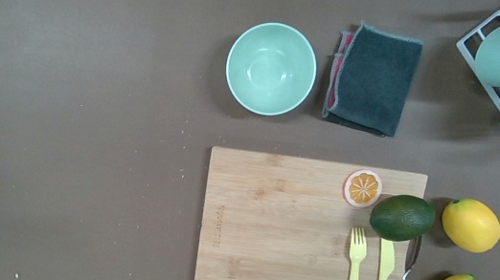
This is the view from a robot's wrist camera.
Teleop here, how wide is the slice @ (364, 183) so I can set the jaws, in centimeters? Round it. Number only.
6
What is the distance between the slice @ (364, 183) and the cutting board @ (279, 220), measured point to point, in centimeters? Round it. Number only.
14
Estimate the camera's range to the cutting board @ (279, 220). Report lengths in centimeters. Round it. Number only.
57
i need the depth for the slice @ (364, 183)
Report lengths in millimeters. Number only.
552
